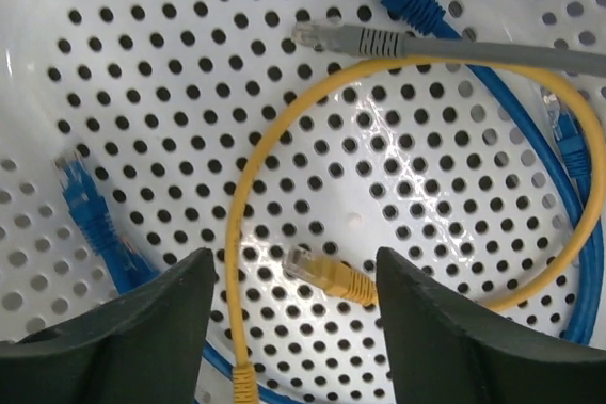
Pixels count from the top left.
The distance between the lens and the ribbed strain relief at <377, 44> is 14.2 cm.
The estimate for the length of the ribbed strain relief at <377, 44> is 1.3 cm.
